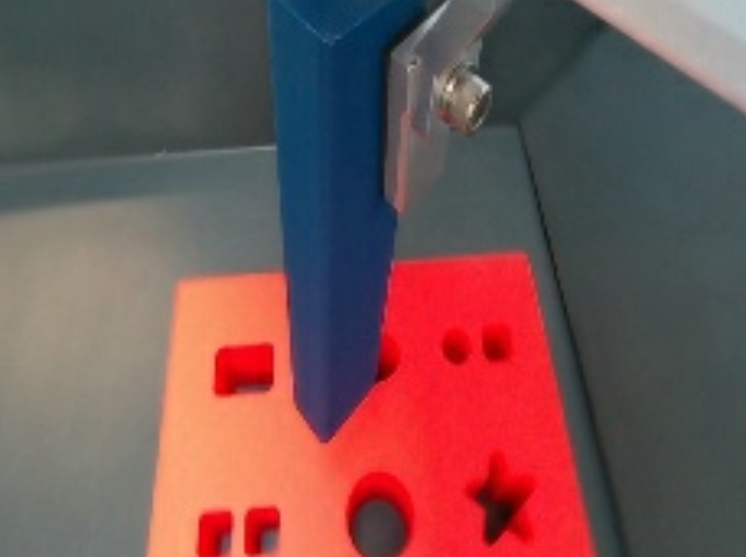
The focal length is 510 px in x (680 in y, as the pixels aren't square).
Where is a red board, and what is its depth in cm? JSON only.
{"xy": [252, 552], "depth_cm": 27.4}
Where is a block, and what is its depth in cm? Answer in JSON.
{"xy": [337, 17], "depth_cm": 10.8}
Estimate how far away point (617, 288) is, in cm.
34.2
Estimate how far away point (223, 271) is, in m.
0.389
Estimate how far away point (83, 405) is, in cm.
34.7
